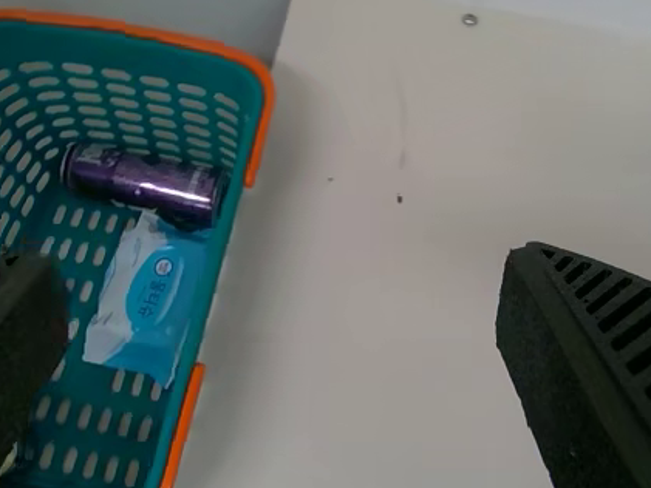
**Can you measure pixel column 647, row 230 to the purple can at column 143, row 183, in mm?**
Somewhere around 446 millimeters.

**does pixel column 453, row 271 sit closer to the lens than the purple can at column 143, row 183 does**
Yes.

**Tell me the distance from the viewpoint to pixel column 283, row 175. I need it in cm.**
It's about 48.8 centimeters away.

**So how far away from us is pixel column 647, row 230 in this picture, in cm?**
Estimated at 49.2 centimeters.

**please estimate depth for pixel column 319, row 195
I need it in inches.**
Estimated at 19.0 inches.

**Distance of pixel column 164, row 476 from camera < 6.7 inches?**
No.

